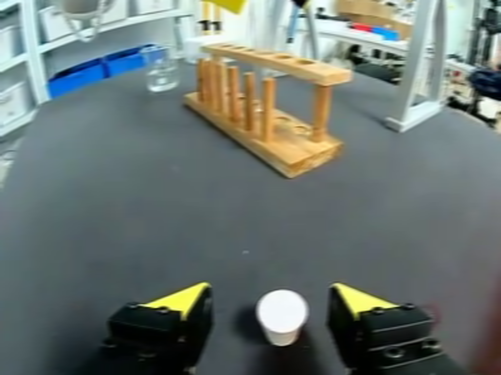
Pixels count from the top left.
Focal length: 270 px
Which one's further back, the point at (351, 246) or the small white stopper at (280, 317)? The point at (351, 246).
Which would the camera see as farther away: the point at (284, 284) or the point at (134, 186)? The point at (134, 186).
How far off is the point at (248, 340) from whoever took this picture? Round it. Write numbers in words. Five inches.
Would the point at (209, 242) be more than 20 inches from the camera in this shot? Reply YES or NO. NO.
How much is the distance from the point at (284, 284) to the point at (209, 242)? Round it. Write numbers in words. Two inches.
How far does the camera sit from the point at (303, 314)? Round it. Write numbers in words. Four inches.
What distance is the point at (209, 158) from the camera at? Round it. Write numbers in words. Ten inches.
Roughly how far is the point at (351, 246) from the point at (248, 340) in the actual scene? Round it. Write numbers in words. Three inches.
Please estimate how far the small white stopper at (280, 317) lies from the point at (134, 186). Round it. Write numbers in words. Seven inches.
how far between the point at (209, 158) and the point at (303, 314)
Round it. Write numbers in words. Seven inches.
